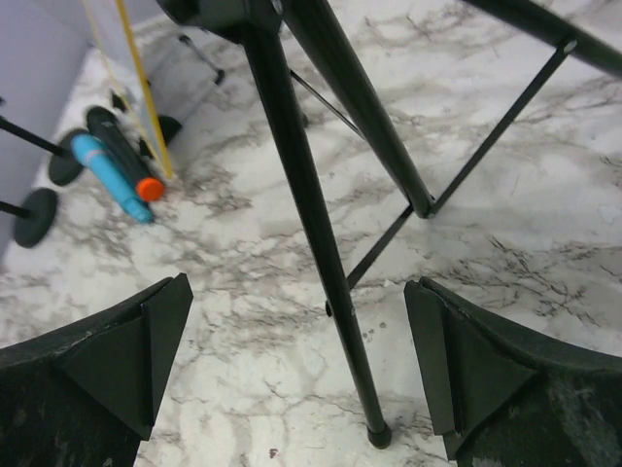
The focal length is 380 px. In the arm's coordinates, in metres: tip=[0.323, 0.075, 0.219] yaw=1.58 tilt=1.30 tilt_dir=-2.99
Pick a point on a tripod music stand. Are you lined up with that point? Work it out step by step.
Tripod music stand: at (249, 23)
Spot straight below the gripper: (420, 342)
Error right in the picture ≈ 0.017 m, ignoring height (the point only appears left of the landing spot because of the viewpoint)
Error up in the picture ≈ 0.066 m
Picture right, in the arm's axes = (cos(yaw), sin(yaw)) = (cos(1.58), sin(1.58)) = (-0.009, 1.000)
Picture up, in the arm's axes = (-sin(yaw), cos(yaw)) = (-1.000, -0.009)
Move = error right · picture right + error up · picture up = 0.017 · (-0.009, 1.000) + 0.066 · (-1.000, -0.009) = (-0.066, 0.016) m
Goal = tip + move = (0.323, 0.075) + (-0.066, 0.016) = (0.257, 0.091) m
Length of the move = √((-0.066)² + 0.016²) = 0.068 m
Lined up (within 0.02 m)? 0.068 ≥ 0.02, so no
